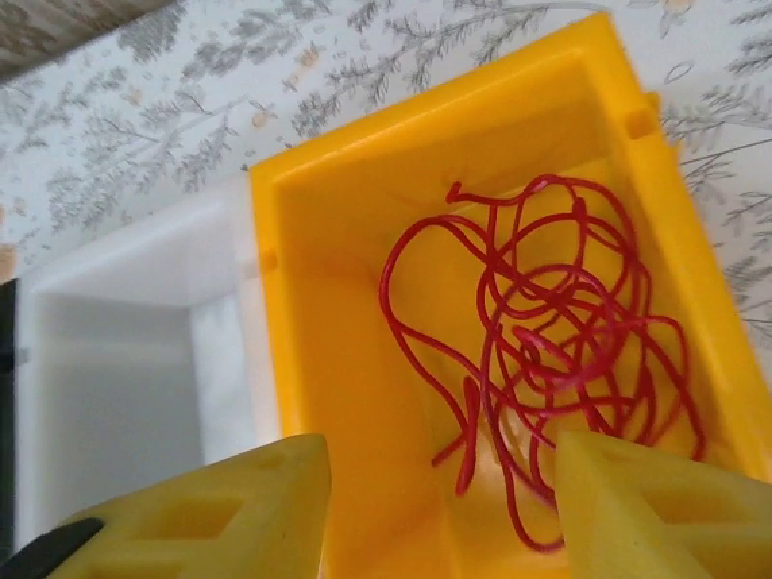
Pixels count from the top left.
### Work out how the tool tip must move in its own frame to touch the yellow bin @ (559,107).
Right by 1.4 inches; up by 1.8 inches; forward by 3.5 inches

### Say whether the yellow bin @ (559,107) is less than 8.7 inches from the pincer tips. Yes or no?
Yes

